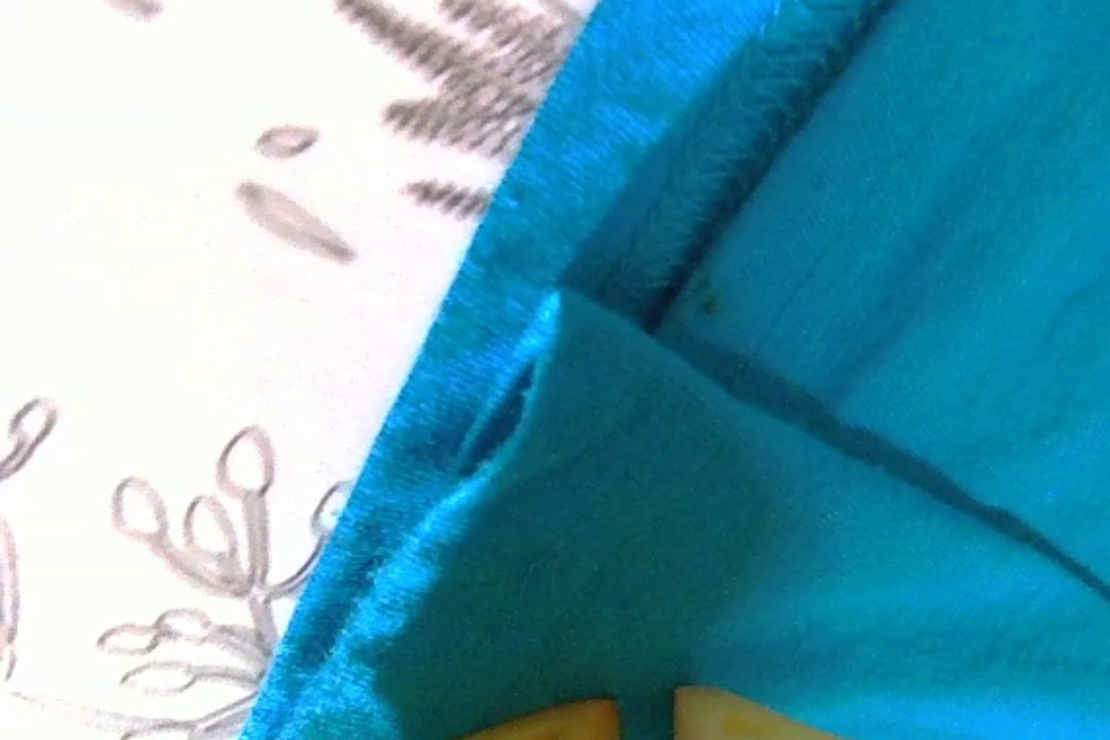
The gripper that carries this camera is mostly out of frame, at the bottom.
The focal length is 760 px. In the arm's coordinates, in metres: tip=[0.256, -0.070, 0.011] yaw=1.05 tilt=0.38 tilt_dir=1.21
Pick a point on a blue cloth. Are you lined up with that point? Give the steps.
Blue cloth: at (838, 425)
Spot straight below the gripper: (636, 728)
Offset right in the picture ≈ 0.024 m
Offset up in the picture ≈ 0.037 m
Picture right, in the arm's axes = (cos(yaw), sin(yaw)) = (cos(1.05), sin(1.05)) = (0.498, 0.867)
Picture up, in the arm's axes = (-sin(yaw), cos(yaw)) = (-0.867, 0.498)
Move = offset right × picture right + offset up × picture up = 0.024 × (0.498, 0.867) + 0.037 × (-0.867, 0.498) = (-0.020, 0.039) m
Goal = tip + move = (0.256, -0.070) + (-0.020, 0.039) = (0.236, -0.031) m
Length of the move = √((-0.020)² + 0.039²) = 0.044 m
Lined up (within 0.02 m)? 0.044 ≥ 0.02, so no
